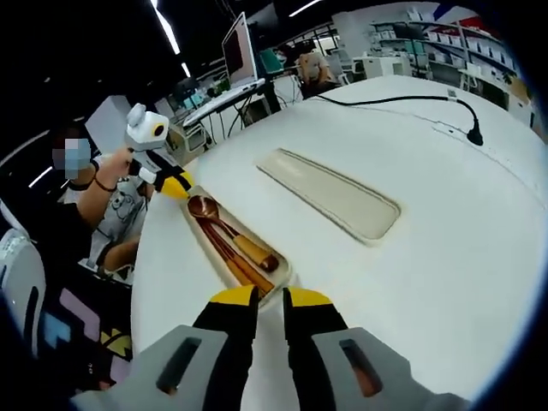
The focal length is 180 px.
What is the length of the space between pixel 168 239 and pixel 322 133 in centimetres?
32.5

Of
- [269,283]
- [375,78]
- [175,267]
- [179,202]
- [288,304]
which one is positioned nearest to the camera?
[288,304]

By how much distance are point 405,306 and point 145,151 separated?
0.405 m

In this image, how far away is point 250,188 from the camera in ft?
0.851

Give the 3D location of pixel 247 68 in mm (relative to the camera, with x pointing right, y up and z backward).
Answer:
(-76, 422, -434)

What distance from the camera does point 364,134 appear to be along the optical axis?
25.4 centimetres

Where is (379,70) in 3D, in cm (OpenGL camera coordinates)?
(170.5, 213.4, -186.3)

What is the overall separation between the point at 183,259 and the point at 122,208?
59.3cm

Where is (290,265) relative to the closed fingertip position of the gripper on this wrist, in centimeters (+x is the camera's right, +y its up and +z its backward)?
(0.5, 0.5, -1.9)

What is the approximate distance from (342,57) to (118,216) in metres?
3.623

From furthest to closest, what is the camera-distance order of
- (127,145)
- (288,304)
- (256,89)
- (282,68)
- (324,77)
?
(324,77)
(282,68)
(256,89)
(127,145)
(288,304)

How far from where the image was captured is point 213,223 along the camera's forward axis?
0.749 ft

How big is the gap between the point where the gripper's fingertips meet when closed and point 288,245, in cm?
4.3

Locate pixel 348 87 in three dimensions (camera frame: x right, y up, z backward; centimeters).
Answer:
(28.7, 43.9, -52.3)

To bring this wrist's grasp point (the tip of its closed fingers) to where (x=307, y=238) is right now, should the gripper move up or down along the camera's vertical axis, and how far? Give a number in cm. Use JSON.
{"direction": "up", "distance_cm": 2.5}

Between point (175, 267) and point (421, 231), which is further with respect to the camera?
point (175, 267)

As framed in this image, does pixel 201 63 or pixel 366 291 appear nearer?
pixel 366 291

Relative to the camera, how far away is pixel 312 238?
0.161 metres

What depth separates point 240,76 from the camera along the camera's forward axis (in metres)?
0.513

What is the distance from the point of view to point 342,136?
0.275 m

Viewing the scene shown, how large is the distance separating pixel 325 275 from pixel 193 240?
174mm

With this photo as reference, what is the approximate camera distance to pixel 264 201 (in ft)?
0.742

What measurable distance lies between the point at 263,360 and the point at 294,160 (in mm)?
254

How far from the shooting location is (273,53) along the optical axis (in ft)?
4.047

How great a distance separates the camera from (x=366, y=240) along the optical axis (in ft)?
0.448

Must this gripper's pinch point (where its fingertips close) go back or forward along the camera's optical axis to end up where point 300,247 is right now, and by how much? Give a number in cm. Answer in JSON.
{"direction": "forward", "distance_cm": 3.2}

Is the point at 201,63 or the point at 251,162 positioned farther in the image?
the point at 201,63
